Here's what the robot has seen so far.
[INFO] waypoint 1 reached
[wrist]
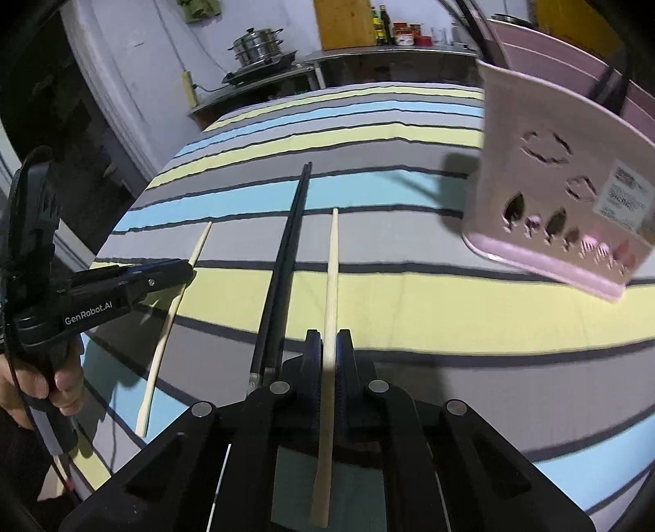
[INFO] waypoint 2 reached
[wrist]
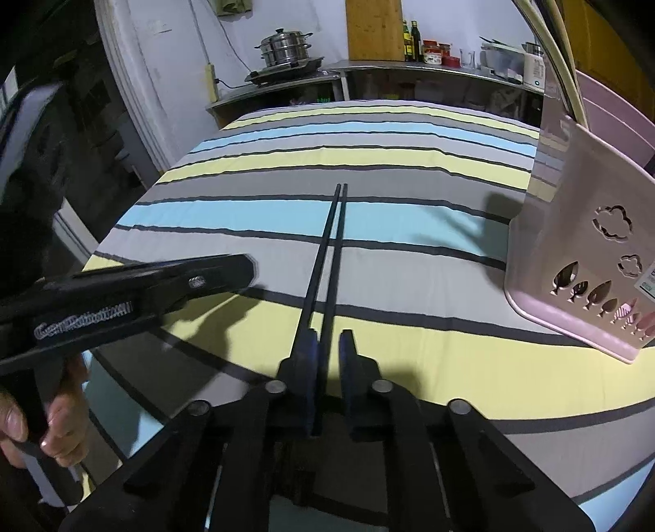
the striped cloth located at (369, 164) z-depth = 9.3 in
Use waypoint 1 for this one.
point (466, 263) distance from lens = 5.2 in
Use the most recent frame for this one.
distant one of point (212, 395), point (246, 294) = Point (246, 294)
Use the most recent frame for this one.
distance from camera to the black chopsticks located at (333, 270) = 6.3 in
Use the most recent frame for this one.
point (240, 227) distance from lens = 8.2 in
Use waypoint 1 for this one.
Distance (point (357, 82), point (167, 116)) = 40.8 in
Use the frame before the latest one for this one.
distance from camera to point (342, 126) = 10.8 in
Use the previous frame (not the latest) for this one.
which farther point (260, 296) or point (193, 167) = Point (193, 167)
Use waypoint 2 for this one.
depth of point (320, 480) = 3.4 in
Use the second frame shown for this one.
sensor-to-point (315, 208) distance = 8.1 in
